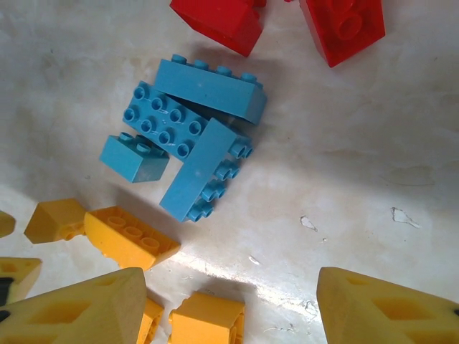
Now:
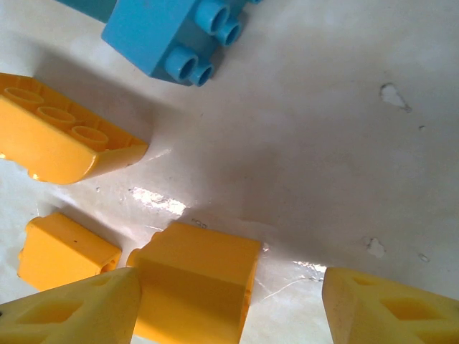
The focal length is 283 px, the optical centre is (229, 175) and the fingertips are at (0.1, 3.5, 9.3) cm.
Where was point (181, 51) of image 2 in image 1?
[196, 210]
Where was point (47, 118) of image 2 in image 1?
[129, 236]
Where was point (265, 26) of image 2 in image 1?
[240, 186]
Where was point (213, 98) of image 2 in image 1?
[215, 221]
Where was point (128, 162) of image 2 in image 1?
[169, 256]
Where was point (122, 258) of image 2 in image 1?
[164, 314]
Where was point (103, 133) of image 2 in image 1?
[156, 240]
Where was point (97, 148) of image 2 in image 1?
[154, 253]
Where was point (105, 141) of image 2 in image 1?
[158, 246]
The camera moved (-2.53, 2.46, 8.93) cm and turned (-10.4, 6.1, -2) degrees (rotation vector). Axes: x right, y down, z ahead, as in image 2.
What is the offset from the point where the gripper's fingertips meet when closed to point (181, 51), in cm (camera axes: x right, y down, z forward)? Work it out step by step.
Match in image 1: (196, 210)
Lens distortion: small
Without the rotation = (196, 210) rotated by (10.4, -6.1, 2) degrees = (165, 157)
Disparity in y = 157 − 51 = 106 px
Pixels from centre = 157 − 175 = -18 px
Depth = (focal length × move down − pixels from centre × move ahead) ÷ disparity = (283 × 2.46 − (-18) × 8.93) ÷ 106 = (696.18 − (-160.74)) ÷ 106 = 856.92 ÷ 106 = 8.1 cm
Right of the camera = (x − centre x) × depth ÷ focal length = (181 − 229) × 8.1 ÷ 283 = -1.4 cm
Down from the camera = (y − centre y) × depth ÷ focal length = (51 − 175) × 8.1 ÷ 283 = -3.5 cm
Offset = (right, down, depth) − fingertips = (-1.4, -3.5, 8.1) − (0.1, 3.5, 9.3) = (-1.5, -7.0, -1.2) cm
Between the fingers? no
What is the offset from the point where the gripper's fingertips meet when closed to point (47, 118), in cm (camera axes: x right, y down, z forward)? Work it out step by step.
Match in image 1: (129, 236)
Lens distortion: small
Without the rotation = (129, 236) rotated by (10.4, -6.1, 2) degrees = (95, 181)
Disparity in y = 181 − 118 = 63 px
Pixels from centre = 181 − 175 = 6 px
Depth = (focal length × move down − pixels from centre × move ahead) ÷ disparity = (283 × 2.46 − 6 × 8.93) ÷ 63 = (696.18 − 53.58) ÷ 63 = 642.6 ÷ 63 = 10.2 cm
Right of the camera = (x − centre x) × depth ÷ focal length = (47 − 229) × 10.2 ÷ 283 = -6.6 cm
Down from the camera = (y − centre y) × depth ÷ focal length = (118 − 175) × 10.2 ÷ 283 = -2.1 cm
Offset = (right, down, depth) − fingertips = (-6.6, -2.1, 10.2) − (0.1, 3.5, 9.3) = (-6.7, -5.6, 0.9) cm
Between the fingers? no
